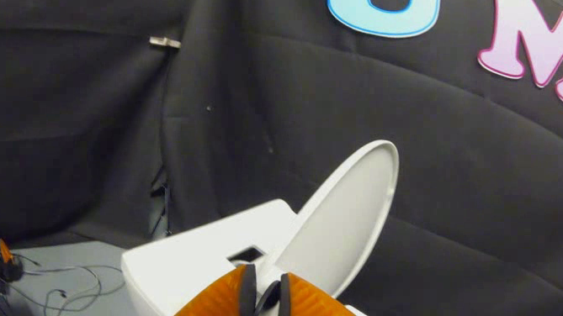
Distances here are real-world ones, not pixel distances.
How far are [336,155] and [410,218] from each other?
10.63 inches

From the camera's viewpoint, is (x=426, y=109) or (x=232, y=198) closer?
(x=426, y=109)

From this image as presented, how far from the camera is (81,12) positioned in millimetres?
541

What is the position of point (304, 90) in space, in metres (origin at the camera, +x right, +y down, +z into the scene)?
(0.063, -0.211, 0.730)

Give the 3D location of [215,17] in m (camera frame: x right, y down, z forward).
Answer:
(-0.229, -0.573, 0.839)

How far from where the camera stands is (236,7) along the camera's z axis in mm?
802

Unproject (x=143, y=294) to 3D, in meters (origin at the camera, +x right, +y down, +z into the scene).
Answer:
(-0.170, 0.196, 0.273)

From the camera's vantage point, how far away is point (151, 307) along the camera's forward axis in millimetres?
264

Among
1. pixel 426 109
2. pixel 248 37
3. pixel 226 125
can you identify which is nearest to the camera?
pixel 426 109

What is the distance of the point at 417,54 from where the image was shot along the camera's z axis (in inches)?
21.53

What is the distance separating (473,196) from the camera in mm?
522

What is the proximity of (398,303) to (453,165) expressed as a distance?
1.581 ft

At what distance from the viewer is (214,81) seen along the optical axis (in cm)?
92.1

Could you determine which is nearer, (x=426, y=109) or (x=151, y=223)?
(x=426, y=109)

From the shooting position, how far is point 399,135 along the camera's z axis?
61.1cm

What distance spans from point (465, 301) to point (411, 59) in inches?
29.25

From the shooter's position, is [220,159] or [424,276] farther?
[220,159]

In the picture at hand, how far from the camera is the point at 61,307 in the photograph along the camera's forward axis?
612 mm

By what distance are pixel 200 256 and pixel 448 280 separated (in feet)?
2.065

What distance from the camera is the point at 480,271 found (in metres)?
0.511

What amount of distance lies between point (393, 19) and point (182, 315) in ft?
2.393

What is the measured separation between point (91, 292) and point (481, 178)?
4.299 feet

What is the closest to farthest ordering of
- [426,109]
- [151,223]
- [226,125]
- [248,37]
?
[426,109], [248,37], [226,125], [151,223]
